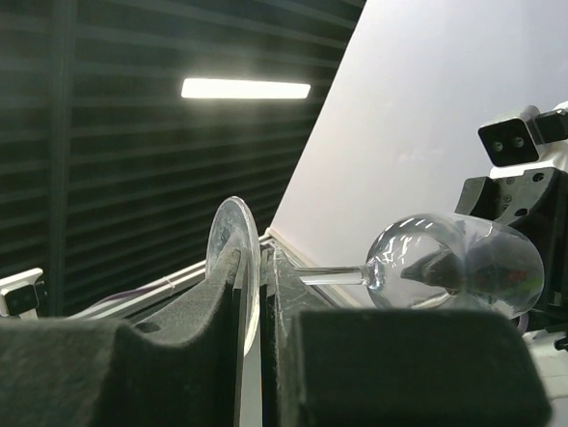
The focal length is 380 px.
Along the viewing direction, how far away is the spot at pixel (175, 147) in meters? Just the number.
2.13
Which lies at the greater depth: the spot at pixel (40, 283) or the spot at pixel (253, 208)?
spot at pixel (253, 208)
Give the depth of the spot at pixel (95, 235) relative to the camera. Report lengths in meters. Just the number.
2.06
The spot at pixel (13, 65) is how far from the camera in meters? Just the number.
1.32
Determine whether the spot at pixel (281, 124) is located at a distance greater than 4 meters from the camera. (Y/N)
N
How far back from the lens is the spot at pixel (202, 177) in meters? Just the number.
2.45
